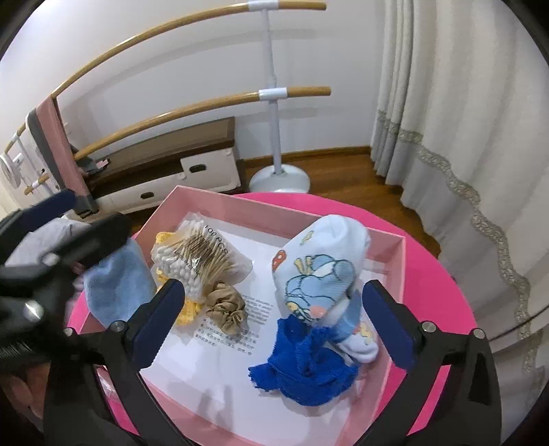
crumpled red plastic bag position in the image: not visible
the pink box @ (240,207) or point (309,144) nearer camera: pink box @ (240,207)
